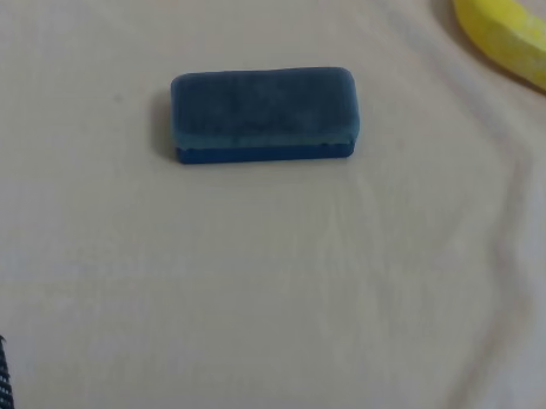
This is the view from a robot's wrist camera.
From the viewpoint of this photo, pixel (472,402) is 36.6 cm away.
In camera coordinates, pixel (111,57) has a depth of 49.2 cm.
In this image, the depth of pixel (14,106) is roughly 46.7 cm.
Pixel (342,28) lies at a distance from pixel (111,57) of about 16.2 cm.
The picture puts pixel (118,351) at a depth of 37.9 cm.
